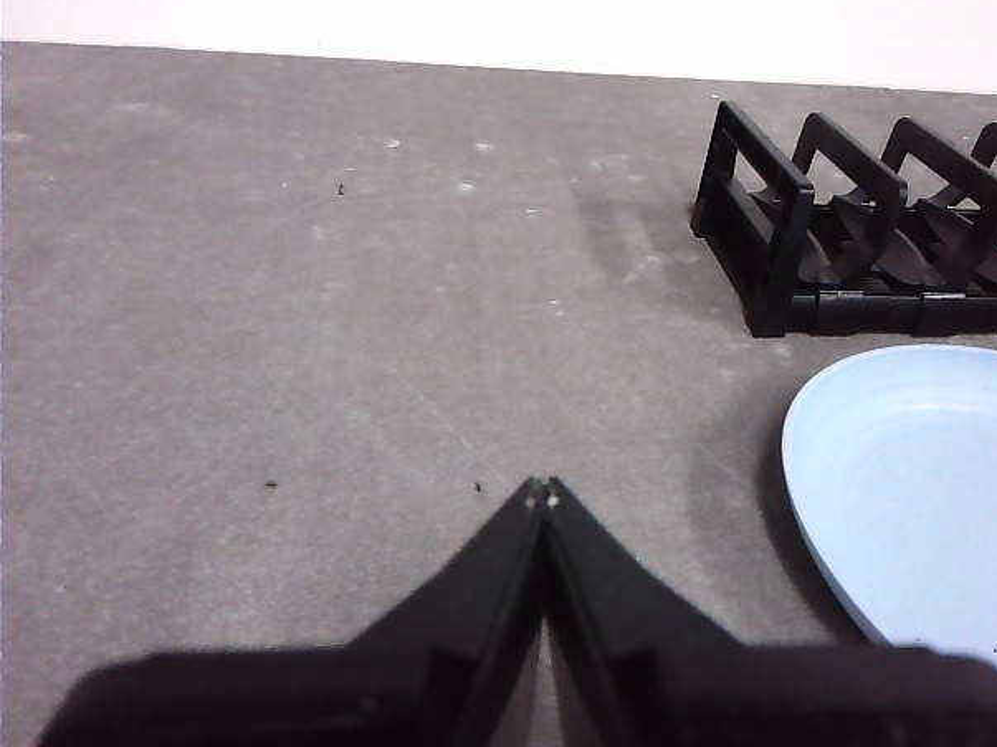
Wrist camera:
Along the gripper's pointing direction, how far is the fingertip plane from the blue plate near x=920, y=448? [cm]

The forward distance from the fingertips along the gripper's axis to the blue plate near x=920, y=448 is 15.8 centimetres.

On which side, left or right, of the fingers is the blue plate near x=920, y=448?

With the gripper as reference, the blue plate near x=920, y=448 sits to the right.

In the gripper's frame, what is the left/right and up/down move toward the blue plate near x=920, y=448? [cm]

The in-plane displacement from the gripper axis to the blue plate near x=920, y=448 amounts to 15.4 centimetres right and 7.3 centimetres down.

